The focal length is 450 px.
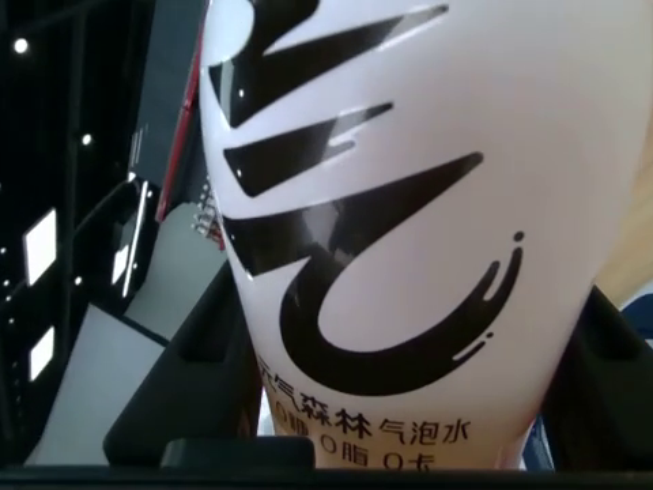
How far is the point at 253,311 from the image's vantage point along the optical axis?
0.076 m

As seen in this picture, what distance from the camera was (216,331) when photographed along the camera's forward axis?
89mm

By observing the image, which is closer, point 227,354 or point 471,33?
point 471,33

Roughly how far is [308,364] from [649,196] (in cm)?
29.6

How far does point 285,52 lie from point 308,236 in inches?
0.94

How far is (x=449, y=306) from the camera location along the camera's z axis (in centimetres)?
6.3

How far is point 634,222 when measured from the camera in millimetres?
276

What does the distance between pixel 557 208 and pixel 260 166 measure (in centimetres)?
4.1

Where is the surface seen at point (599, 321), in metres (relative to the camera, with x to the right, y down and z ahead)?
(0.054, 0.015, 0.085)

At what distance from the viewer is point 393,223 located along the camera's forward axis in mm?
59

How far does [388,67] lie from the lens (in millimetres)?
52

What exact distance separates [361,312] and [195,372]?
0.108 feet

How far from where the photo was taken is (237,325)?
8.9 centimetres

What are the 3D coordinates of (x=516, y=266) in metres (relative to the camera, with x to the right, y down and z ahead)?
(0.027, 0.003, 0.061)

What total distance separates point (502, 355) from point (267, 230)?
0.136ft

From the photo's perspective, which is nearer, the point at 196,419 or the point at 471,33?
the point at 471,33

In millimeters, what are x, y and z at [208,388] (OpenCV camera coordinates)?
(-20, 24, 76)

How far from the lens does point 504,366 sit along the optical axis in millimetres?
70

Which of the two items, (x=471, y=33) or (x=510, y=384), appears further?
(x=510, y=384)

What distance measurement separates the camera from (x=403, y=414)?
0.072 m
